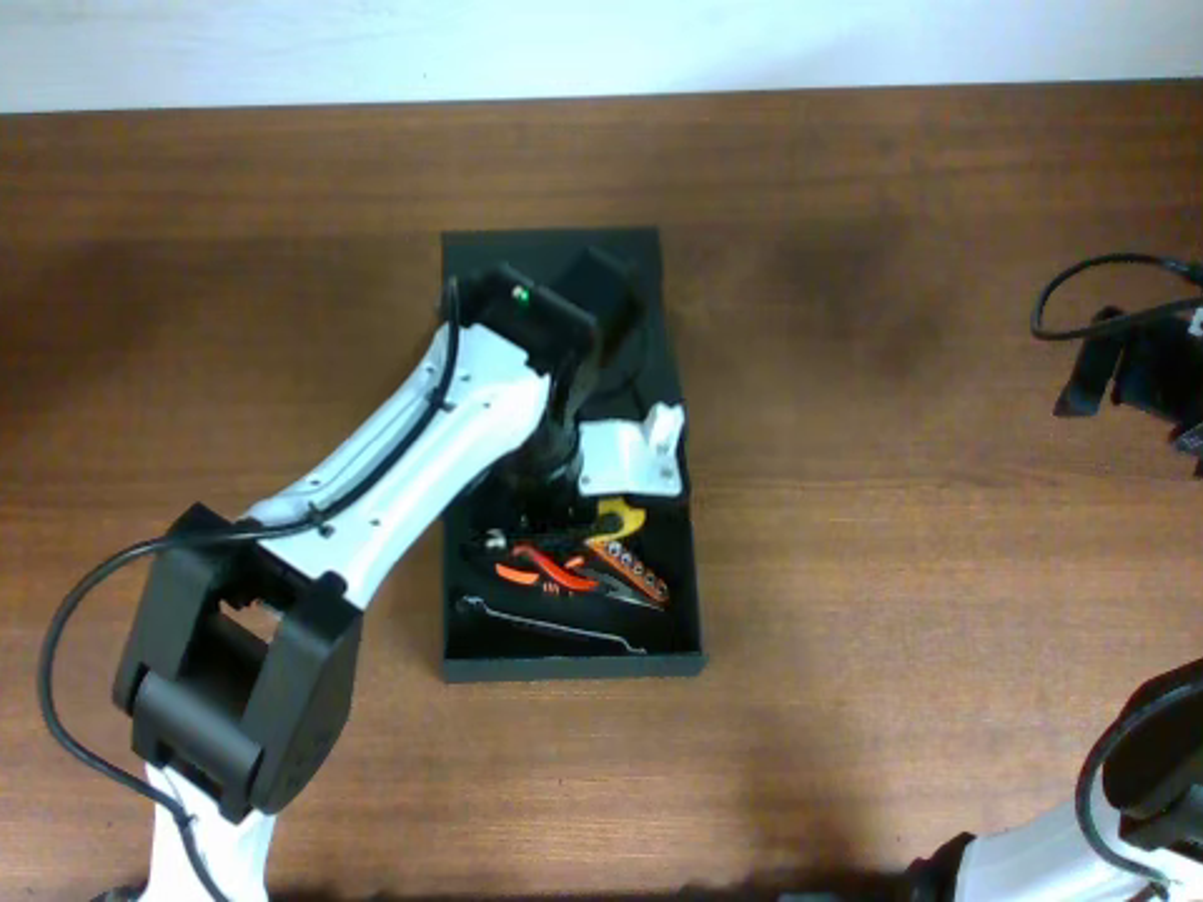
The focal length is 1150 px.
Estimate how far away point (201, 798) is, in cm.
53.9
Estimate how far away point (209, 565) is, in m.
0.478
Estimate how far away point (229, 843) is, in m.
0.562
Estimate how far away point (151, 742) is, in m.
0.526
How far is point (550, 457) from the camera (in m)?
0.708
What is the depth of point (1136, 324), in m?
0.696
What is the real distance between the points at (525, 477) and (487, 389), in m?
0.163
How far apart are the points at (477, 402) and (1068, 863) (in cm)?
37.4
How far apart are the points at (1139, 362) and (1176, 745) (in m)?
0.289
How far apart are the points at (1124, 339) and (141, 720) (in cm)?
60.5
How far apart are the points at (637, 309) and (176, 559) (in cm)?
35.2
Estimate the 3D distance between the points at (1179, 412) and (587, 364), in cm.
35.4
